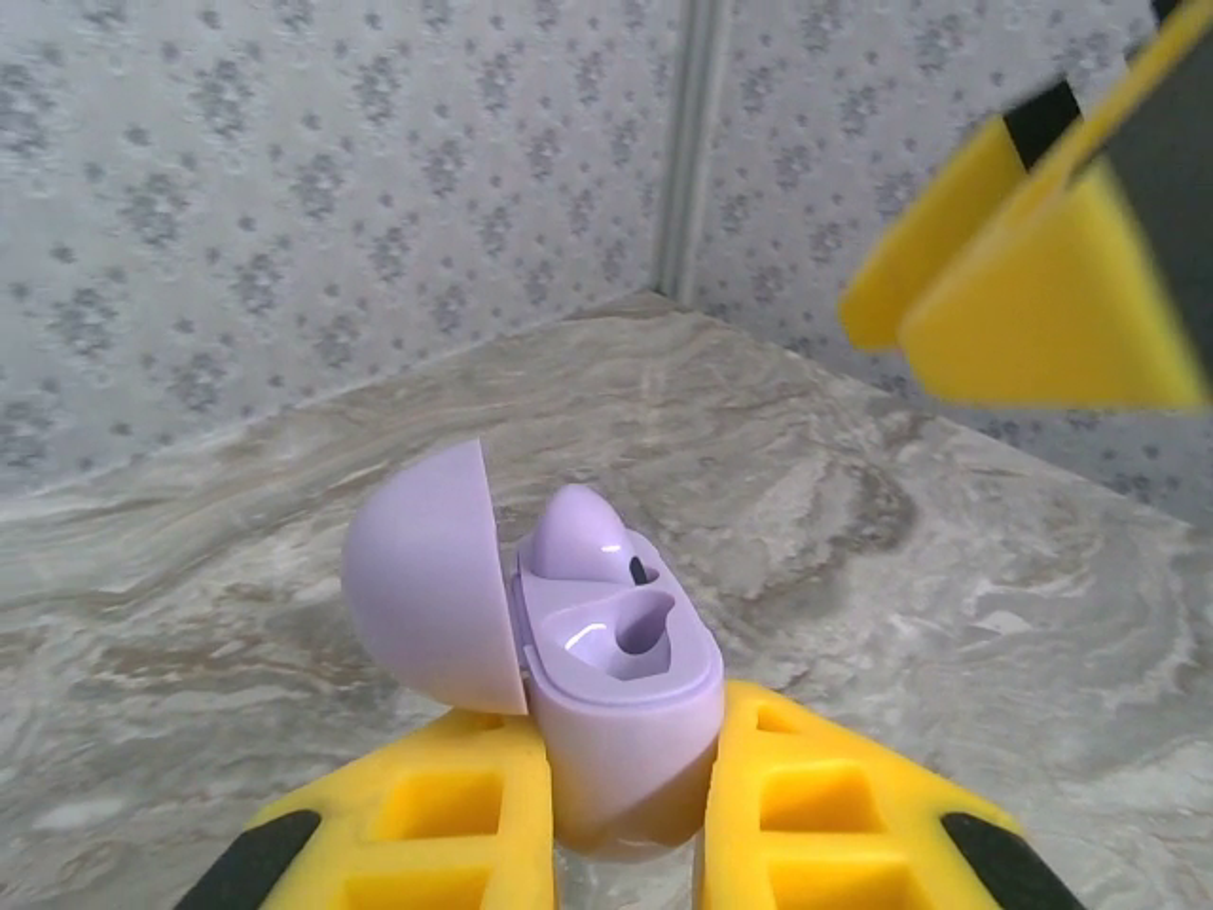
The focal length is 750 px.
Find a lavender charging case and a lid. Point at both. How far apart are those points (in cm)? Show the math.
Lavender charging case: at (582, 643), depth: about 8.4 cm
Lid: at (423, 586), depth: about 6.9 cm
Offset in the image plane: about 1.7 cm
Depth offset = 8.4 - 6.9 = 1.5 cm
Total distance = sqrt(offset in the image plane^2 + depth offset^2) = sqrt(1.7^2 + 1.5^2) = 2.3 cm
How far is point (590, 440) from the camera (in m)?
0.601
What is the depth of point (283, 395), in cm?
61.7
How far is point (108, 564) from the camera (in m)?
0.443
